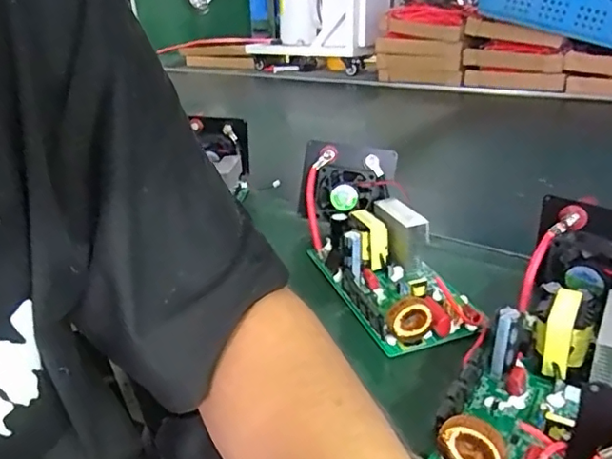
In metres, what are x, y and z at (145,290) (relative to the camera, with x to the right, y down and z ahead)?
(-0.075, 0.029, 0.248)

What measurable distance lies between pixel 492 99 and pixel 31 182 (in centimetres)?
132.0

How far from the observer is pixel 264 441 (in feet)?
0.809

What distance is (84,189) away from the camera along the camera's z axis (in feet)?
0.723

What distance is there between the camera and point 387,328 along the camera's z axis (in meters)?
0.424

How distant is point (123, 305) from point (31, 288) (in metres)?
0.039

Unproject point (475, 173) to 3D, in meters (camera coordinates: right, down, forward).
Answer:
(0.440, -0.145, 1.440)

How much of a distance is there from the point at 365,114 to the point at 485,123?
1.130 ft

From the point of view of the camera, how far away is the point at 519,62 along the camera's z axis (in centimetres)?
128.0

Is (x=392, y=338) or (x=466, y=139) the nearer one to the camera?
(x=392, y=338)

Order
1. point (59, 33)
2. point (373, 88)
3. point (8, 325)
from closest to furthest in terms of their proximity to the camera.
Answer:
1. point (59, 33)
2. point (8, 325)
3. point (373, 88)

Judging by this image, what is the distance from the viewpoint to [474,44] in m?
1.329

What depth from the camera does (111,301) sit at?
0.243 m

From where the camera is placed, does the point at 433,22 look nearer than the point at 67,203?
No

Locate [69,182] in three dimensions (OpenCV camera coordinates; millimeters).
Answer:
(-97, -19, 217)

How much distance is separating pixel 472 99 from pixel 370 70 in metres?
0.337

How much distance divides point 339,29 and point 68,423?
1.487m

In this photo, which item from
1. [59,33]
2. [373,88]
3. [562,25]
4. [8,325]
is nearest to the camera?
[59,33]

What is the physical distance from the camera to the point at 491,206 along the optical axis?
143.2 cm

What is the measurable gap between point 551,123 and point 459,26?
0.323m

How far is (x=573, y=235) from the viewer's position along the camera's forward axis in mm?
443

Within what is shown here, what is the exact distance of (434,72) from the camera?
1.405 m

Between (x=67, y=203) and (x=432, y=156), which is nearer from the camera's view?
(x=67, y=203)
